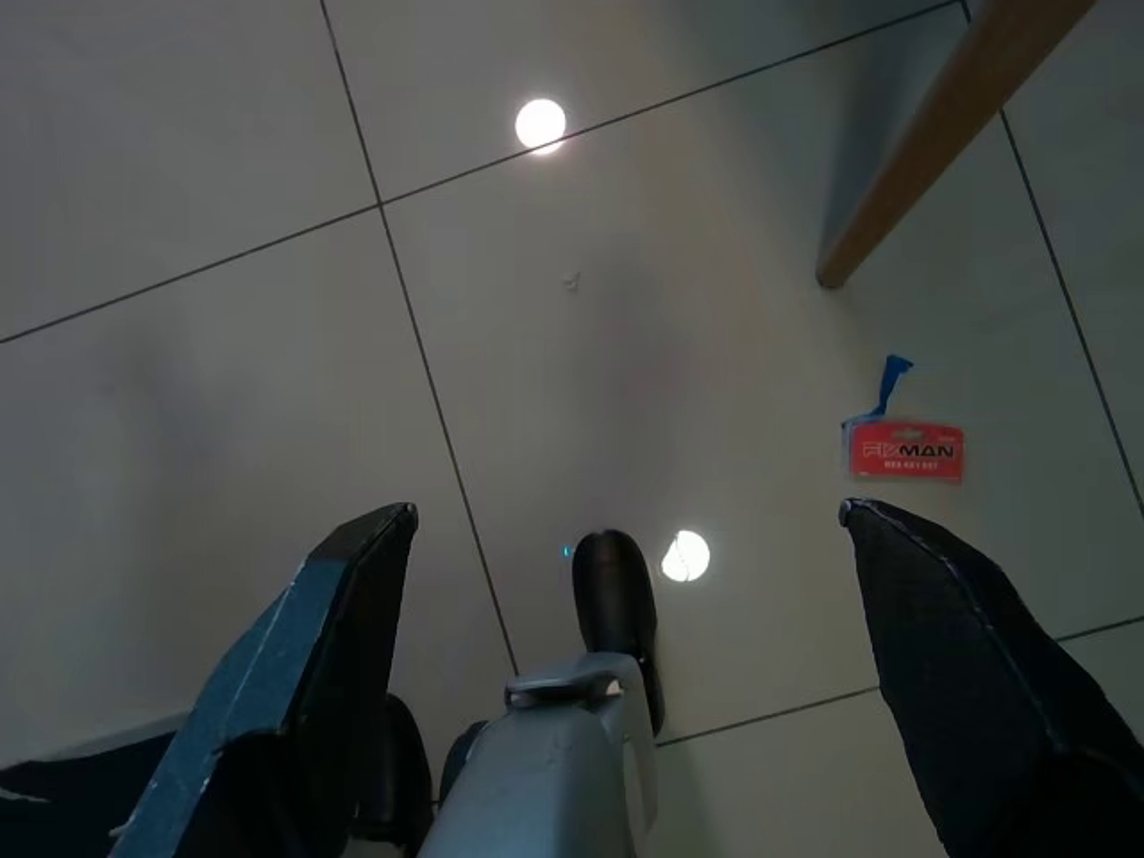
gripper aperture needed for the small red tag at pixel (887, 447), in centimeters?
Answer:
4.9cm
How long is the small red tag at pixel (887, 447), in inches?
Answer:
3.9in
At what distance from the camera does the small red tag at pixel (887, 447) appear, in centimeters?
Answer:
66.0cm
